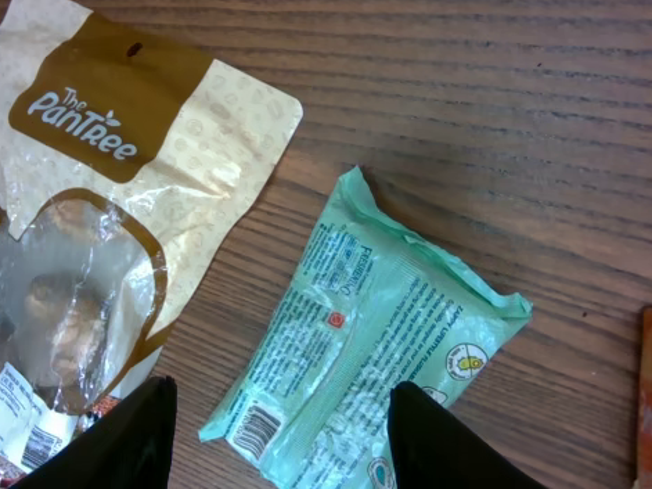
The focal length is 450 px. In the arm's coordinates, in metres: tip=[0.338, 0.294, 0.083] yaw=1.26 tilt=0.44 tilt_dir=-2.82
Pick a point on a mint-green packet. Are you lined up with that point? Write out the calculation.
Mint-green packet: at (392, 316)
Where the gripper would land: (336, 323)
Gap right in the image: about 0.019 m
Gap up in the image: about 0.005 m
Image right, in the arm's axes = (cos(yaw), sin(yaw)) = (cos(1.26), sin(1.26)) = (0.306, 0.952)
Image up, in the arm's axes = (-sin(yaw), cos(yaw)) = (-0.952, 0.306)
Move = gap right * image right + gap up * image up = 0.019 * (0.306, 0.952) + 0.005 * (-0.952, 0.306) = (0.001, 0.020) m
New position = tip + move = (0.338, 0.294) + (0.001, 0.020) = (0.339, 0.314) m
Length of the move = sqrt(0.001^2 + 0.020^2) = 0.02002 m
Lined up (within 0.02 m)? 0.02002 >= 0.02, so no
